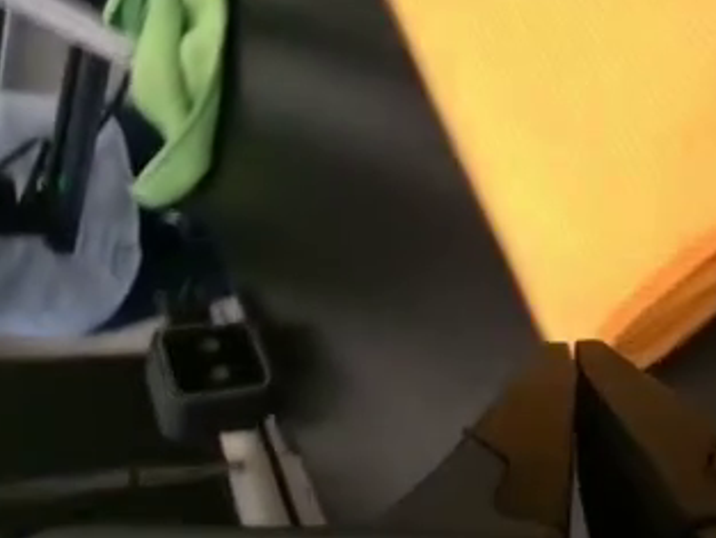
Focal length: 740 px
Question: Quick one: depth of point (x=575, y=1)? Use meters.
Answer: 0.185 meters

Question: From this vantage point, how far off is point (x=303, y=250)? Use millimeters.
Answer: 342 millimeters

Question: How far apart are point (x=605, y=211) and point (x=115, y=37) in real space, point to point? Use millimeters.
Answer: 509 millimeters

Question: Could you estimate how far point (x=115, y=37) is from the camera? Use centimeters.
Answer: 59.3 centimeters

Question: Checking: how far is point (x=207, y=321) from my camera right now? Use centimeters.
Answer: 38.6 centimeters

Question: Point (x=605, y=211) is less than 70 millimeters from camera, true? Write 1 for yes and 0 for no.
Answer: 0

